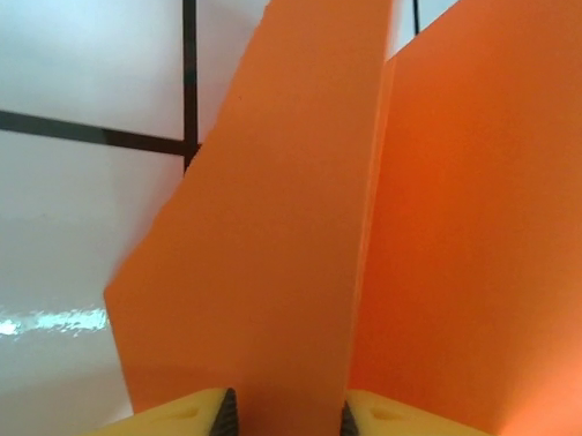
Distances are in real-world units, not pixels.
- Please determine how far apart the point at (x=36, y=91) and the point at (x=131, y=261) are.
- 0.04 m
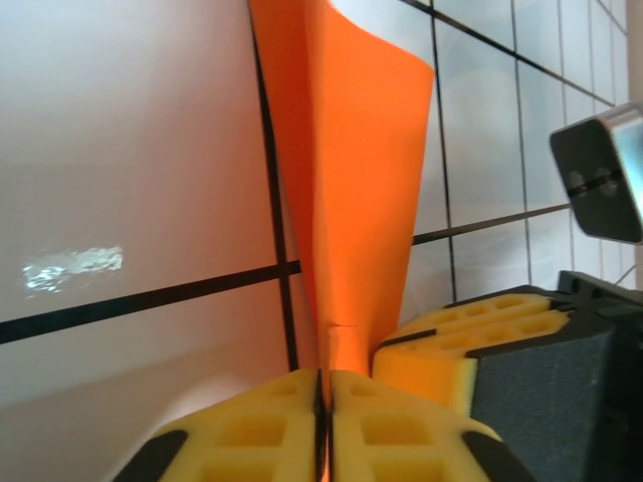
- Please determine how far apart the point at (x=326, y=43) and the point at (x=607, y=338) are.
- 0.12 m
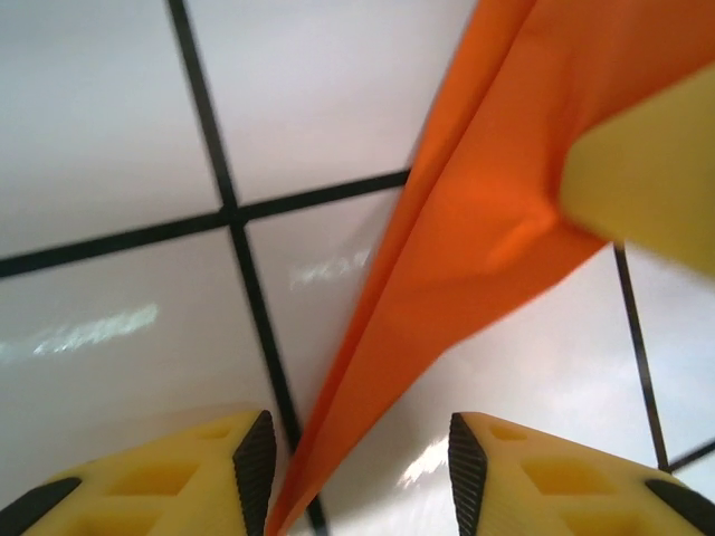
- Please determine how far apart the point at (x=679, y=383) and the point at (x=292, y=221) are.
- 0.12 m
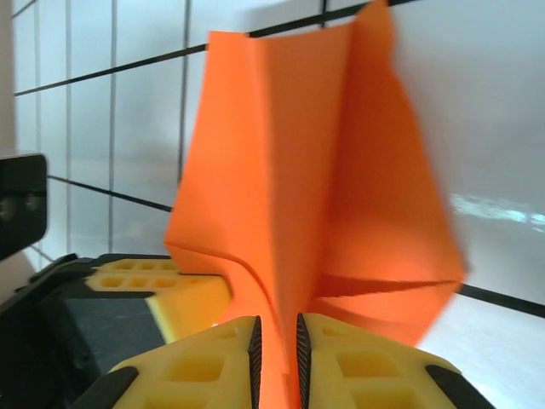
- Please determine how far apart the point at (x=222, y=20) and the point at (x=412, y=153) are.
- 0.13 m
